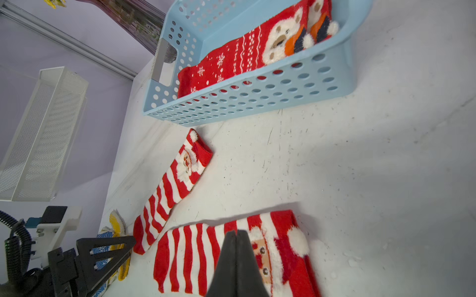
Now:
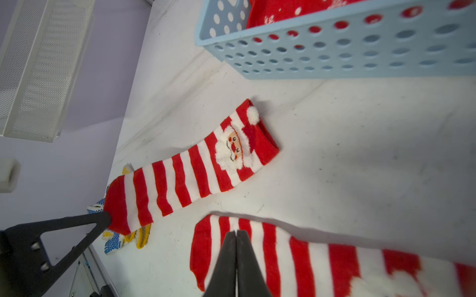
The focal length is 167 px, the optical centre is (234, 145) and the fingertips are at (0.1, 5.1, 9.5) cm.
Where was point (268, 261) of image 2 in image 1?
[200, 250]
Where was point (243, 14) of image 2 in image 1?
[177, 89]
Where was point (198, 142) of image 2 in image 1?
[166, 170]
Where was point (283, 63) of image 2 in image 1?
[206, 113]
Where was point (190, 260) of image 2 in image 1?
[153, 271]
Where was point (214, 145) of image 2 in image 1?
[176, 167]
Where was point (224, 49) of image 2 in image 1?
[163, 113]
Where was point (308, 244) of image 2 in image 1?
[214, 227]
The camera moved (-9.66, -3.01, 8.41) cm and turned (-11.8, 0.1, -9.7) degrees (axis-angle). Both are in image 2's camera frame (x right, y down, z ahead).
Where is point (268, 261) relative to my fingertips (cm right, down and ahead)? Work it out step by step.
Match in image 1: (200, 250)
Lens distortion: small
Corrected for the turn = (200, 250) rotated by (11.8, -0.1, 9.7) degrees = (190, 201)
Shift in x = 190 − 268 = -78 px
Pixels from centre = 190 − 234 = -44 px
Depth = (focal length × move right − pixels from centre × move ahead) ÷ shift = (167 × (-9.66) − (-44) × 8.41) ÷ (-78) = (-1613.22 − (-370.04)) ÷ (-78) = -1243.18 ÷ (-78) = 15.9 cm
Right of the camera ≈ 3.3 cm
Down from the camera ≈ 10.4 cm
From the fingertips = (right, down, depth) − fingertips = (3.3, 10.4, 15.9) − (0.1, 5.1, 9.5) = (3.2, 5.3, 6.4) cm
Would closing now pinch that exact spot? no
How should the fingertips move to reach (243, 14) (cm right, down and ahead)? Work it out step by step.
Match in image 1: (177, 89)
Lens distortion: small
Corrected for the turn = (177, 89) rotated by (11.8, -0.1, 9.7) degrees = (185, 37)
Shift in x = 185 − 243 = -58 px
Pixels from centre = 185 − 234 = -49 px
Depth = (focal length × move right − pixels from centre × move ahead) ÷ shift = (167 × (-9.66) − (-49) × 8.41) ÷ (-58) = (-1613.22 − (-412.09)) ÷ (-58) = -1201.13 ÷ (-58) = 20.7 cm
Right of the camera ≈ 1.1 cm
Down from the camera ≈ -15.1 cm
From the fingertips = (right, down, depth) − fingertips = (1.1, -15.1, 20.7) − (0.1, 5.1, 9.5) = (1.0, -20.2, 11.2) cm
Would closing now pinch that exact spot? no
